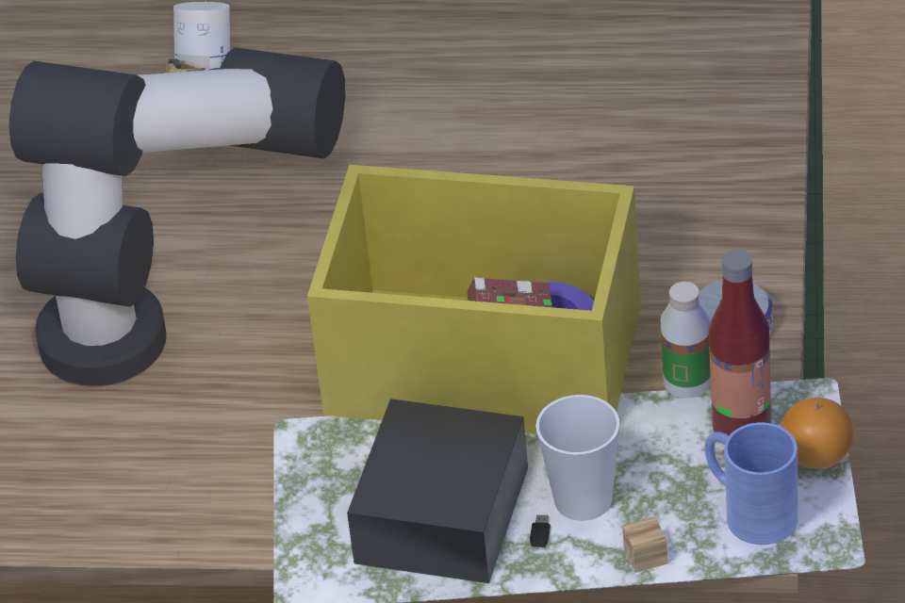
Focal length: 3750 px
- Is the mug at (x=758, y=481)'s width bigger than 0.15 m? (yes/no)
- no
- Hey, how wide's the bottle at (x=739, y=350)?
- 0.06 m
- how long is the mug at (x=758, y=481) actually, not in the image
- 0.12 m
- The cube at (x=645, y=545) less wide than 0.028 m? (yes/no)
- no
